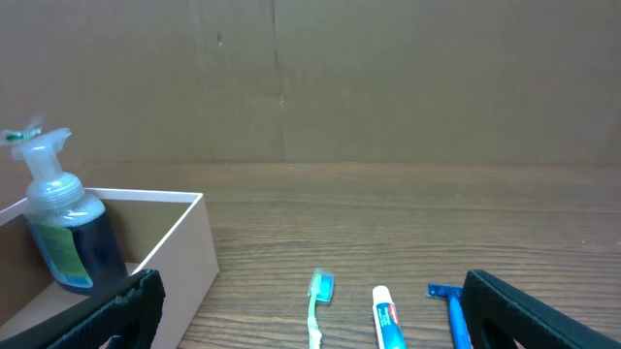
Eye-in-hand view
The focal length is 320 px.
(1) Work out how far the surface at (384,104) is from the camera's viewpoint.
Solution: 58 cm
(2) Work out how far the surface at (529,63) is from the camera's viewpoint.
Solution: 53 cm
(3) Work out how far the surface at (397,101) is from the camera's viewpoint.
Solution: 57 cm
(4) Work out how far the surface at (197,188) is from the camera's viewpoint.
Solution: 55 cm
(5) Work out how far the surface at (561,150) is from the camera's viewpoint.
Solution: 59 cm
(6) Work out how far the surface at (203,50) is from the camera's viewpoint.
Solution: 56 cm
